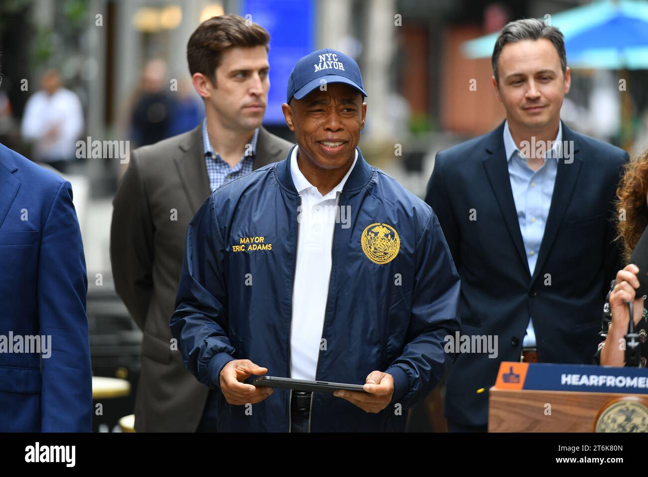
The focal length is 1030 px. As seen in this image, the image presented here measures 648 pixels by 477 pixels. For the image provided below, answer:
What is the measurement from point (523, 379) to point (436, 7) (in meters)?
31.9

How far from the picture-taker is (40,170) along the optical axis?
3477 millimetres

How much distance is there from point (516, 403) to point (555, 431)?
0.13 m

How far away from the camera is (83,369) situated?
3.40m

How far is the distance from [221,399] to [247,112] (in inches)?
66.0

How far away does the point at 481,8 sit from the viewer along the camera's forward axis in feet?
112

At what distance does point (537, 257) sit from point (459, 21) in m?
31.0

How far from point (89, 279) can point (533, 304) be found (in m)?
6.57

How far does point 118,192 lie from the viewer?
5.08 metres

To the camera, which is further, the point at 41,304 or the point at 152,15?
the point at 152,15

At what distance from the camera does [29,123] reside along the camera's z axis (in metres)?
16.4

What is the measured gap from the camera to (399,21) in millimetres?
6480

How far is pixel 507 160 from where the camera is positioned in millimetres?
4750

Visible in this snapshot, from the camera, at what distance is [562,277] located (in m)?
4.56

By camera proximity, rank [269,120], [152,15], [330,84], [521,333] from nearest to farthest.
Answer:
[330,84], [521,333], [269,120], [152,15]

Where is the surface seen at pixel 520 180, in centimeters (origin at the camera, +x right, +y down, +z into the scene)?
(90, -26, 473)

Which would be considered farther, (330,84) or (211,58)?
(211,58)

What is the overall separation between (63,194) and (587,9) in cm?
964

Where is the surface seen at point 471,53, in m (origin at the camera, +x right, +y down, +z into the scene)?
(2.22, -2.78, 15.49)

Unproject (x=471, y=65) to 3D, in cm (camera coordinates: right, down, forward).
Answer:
(506, -595, 3538)

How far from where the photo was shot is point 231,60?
505cm
